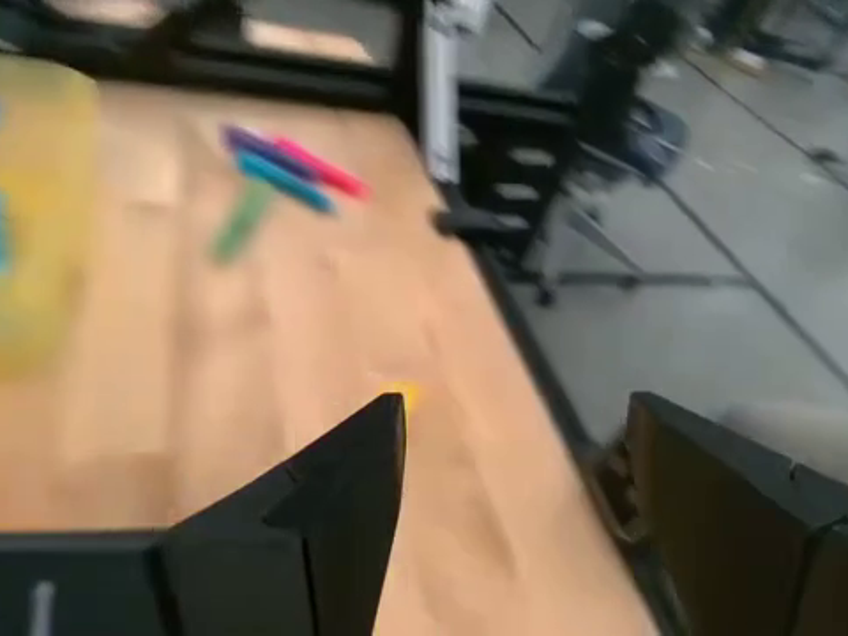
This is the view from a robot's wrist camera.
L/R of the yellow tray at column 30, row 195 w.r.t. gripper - left
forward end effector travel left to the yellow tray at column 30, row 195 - 9.8 inches
